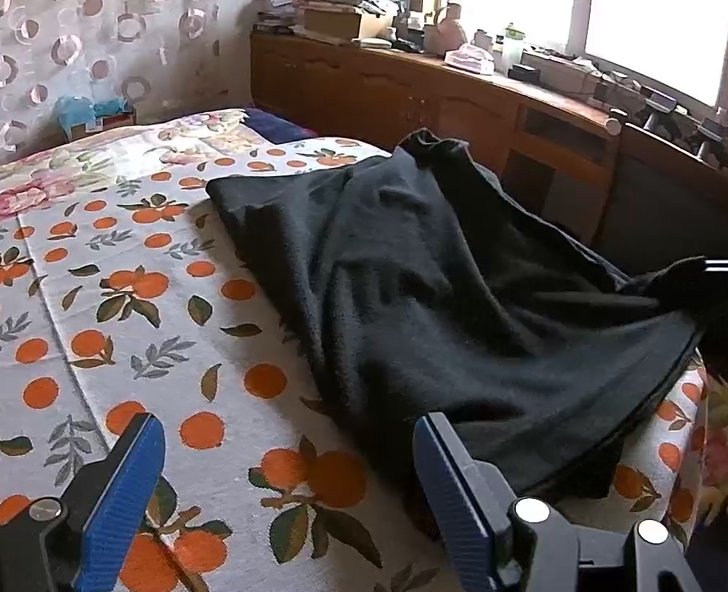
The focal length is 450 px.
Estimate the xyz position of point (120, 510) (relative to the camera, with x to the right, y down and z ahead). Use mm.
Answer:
(-48, 44, 73)

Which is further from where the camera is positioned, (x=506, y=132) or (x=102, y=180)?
(x=506, y=132)

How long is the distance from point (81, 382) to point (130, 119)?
1.77 m

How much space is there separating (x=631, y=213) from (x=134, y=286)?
0.79 meters

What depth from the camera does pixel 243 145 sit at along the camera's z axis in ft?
3.82

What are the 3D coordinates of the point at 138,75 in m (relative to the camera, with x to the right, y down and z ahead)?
(-0.967, -1.011, 1.653)

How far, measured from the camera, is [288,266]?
252mm

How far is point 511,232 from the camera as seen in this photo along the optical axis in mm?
280

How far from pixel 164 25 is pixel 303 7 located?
630mm

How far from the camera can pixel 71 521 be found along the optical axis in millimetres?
61

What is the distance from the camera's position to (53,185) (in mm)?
893

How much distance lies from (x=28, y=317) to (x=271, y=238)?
15.9cm

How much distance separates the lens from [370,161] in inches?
15.04

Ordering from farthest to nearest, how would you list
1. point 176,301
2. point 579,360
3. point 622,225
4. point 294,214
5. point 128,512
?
point 622,225 → point 294,214 → point 176,301 → point 579,360 → point 128,512

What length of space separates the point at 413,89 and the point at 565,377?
1470 mm

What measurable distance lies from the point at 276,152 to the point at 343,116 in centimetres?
141.4

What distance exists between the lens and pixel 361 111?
1668 mm

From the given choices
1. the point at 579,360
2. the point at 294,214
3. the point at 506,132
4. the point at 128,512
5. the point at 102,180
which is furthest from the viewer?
the point at 506,132

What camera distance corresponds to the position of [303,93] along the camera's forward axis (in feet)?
6.06

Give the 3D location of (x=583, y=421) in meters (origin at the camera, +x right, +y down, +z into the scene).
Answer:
(0.096, 0.051, 0.170)

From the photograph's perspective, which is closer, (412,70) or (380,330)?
(380,330)

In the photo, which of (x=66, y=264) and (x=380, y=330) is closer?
(x=380, y=330)

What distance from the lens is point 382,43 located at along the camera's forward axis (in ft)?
5.21
